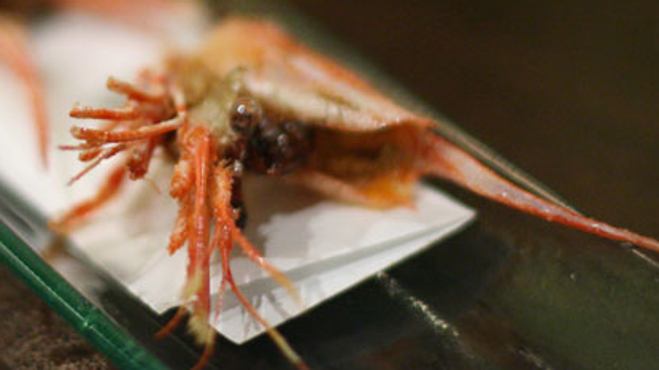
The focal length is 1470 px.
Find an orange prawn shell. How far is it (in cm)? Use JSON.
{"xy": [297, 78], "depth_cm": 23.8}
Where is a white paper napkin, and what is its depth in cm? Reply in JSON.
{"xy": [140, 210], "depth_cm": 24.0}
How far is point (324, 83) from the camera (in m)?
0.237
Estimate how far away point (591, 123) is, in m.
0.297
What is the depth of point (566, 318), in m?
0.216
